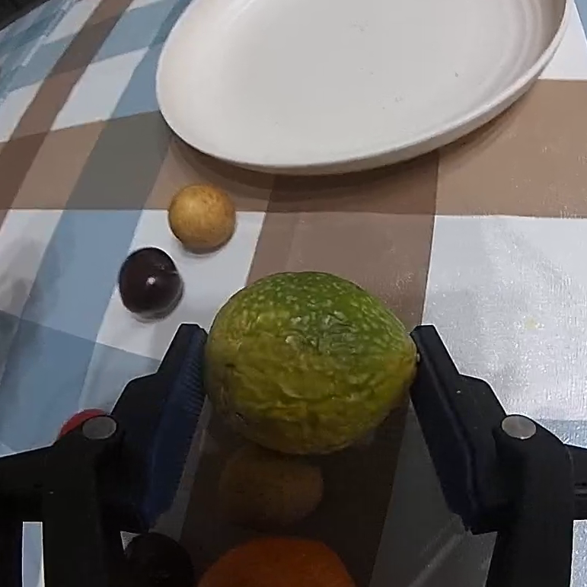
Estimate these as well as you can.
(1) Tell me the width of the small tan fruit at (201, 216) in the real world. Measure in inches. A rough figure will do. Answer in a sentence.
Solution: The small tan fruit at (201, 216) is approximately 1 in in width.
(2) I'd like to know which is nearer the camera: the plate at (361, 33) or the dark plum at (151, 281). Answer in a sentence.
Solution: Comparing the plate at (361, 33) with the dark plum at (151, 281), the nearer to the camera is the dark plum.
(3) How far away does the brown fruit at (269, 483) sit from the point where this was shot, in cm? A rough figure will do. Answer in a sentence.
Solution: The brown fruit at (269, 483) sits 12 cm from the camera.
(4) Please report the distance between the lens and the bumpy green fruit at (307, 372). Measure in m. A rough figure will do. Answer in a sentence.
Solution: From the lens, the bumpy green fruit at (307, 372) is about 0.10 m away.
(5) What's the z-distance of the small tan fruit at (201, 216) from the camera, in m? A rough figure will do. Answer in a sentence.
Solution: The distance from the camera to the small tan fruit at (201, 216) is 0.18 m.
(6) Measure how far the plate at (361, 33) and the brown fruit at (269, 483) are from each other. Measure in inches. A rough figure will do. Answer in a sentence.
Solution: The plate at (361, 33) and the brown fruit at (269, 483) are 8 in apart.
